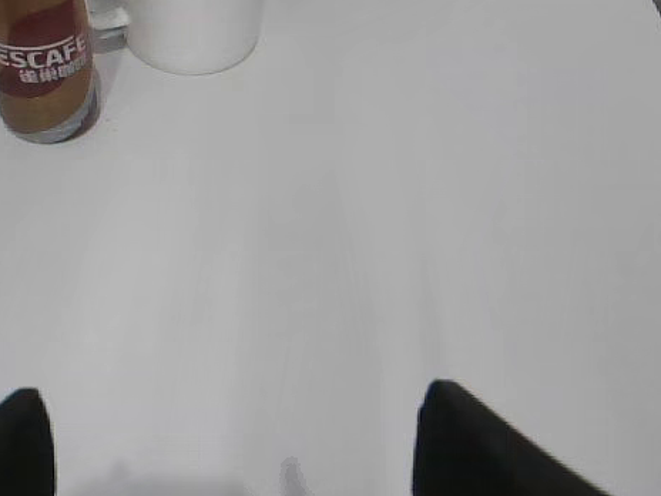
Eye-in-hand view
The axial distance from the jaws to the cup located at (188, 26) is 32.5 centimeters.
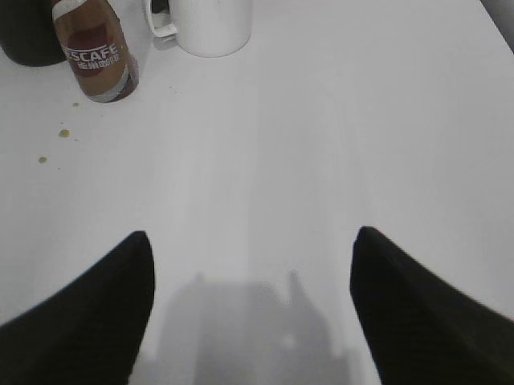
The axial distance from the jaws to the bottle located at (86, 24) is 24.7 centimeters.
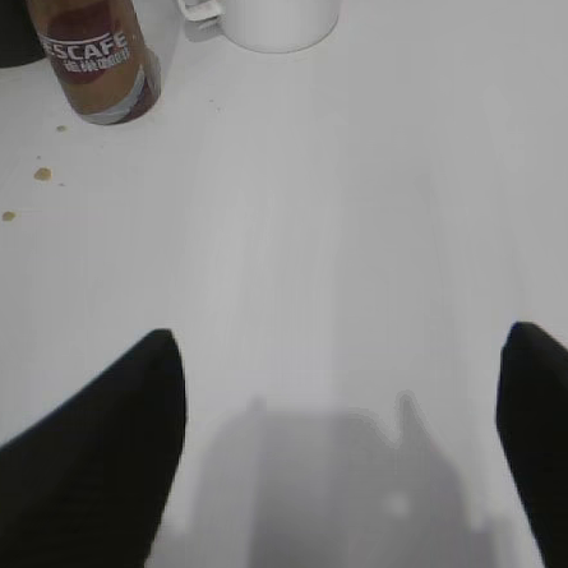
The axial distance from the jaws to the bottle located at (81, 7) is 24.8 centimeters.
